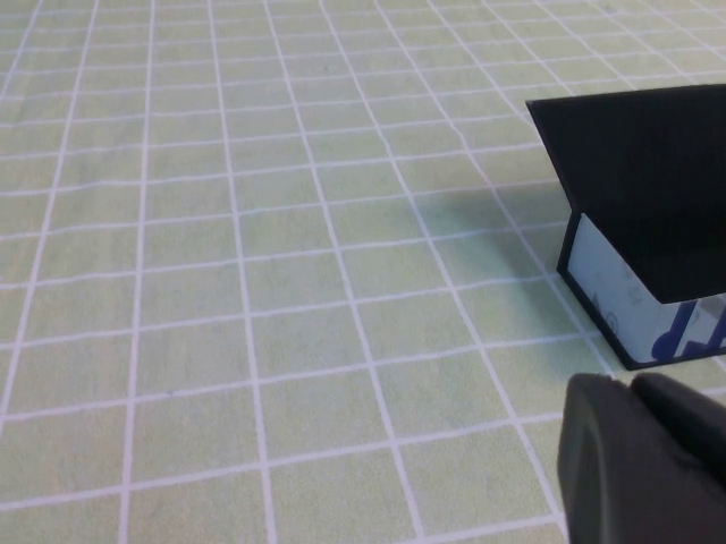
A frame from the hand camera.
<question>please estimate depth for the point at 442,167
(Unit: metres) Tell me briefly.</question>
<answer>Estimated at 0.404m.</answer>
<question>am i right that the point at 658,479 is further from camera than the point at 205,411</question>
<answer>No.</answer>
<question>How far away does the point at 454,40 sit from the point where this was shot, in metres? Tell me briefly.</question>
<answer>Somewhere near 0.548m.</answer>
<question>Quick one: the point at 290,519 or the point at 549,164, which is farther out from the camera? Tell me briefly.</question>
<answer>The point at 549,164.</answer>
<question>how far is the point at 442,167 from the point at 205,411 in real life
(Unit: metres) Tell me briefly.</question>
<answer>Close to 0.212m.</answer>
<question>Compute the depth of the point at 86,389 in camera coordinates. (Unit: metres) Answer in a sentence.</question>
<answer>It's about 0.274m away.</answer>
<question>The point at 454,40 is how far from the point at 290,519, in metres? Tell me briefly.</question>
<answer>Straight line: 0.429m.</answer>
